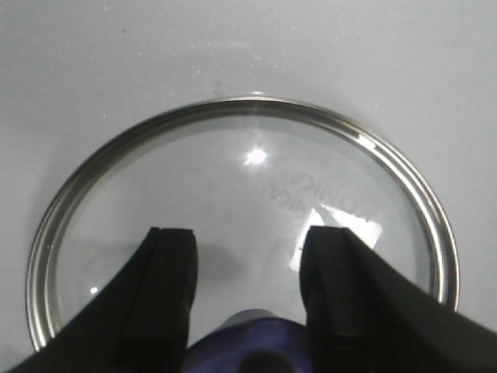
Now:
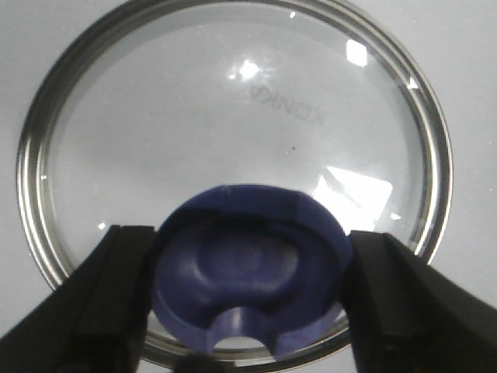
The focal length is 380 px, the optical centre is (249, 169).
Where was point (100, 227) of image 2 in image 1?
hidden
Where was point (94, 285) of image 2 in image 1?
on the gripper
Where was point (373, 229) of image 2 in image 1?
hidden
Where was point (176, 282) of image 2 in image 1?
out of view
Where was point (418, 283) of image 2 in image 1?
on the gripper
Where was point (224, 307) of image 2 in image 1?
out of view
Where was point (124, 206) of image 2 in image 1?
hidden
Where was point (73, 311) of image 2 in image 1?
on the gripper
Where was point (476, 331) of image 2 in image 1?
on the gripper
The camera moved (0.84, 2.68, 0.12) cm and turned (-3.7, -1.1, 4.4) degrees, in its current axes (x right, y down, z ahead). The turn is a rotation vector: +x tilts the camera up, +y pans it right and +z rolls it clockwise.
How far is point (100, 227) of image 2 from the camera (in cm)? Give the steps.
Match in image 1: hidden, so can't triangulate
Depth ≈ 16.5 cm
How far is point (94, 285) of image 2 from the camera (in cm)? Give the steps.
Match in image 1: it moves with the camera, so can't triangulate
Depth ≈ 8.3 cm
